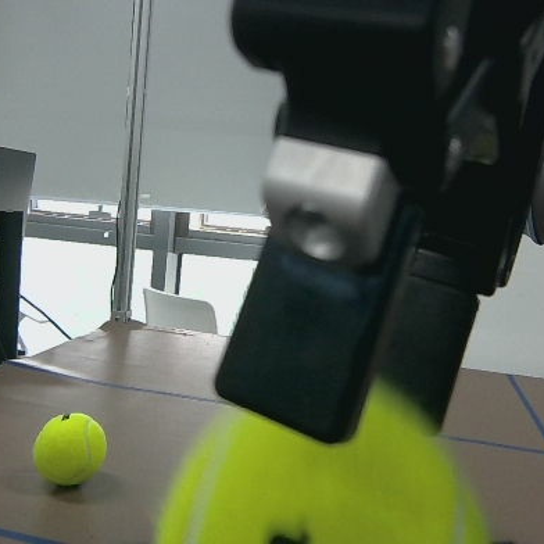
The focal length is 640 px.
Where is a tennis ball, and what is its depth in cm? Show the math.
Location: (71, 440)
Edge pixels: (45, 424), (93, 473)
Size in the image = sqrt((93 - 45)^2 + (473 - 424)^2) = 69 px
Actual size: about 6.6 cm
Distance from the camera = focal length * actual size / size in the image = 640 * 6.6 / 69 = 61.2 cm
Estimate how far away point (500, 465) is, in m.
0.78
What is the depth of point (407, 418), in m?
0.13
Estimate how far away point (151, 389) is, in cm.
94.0
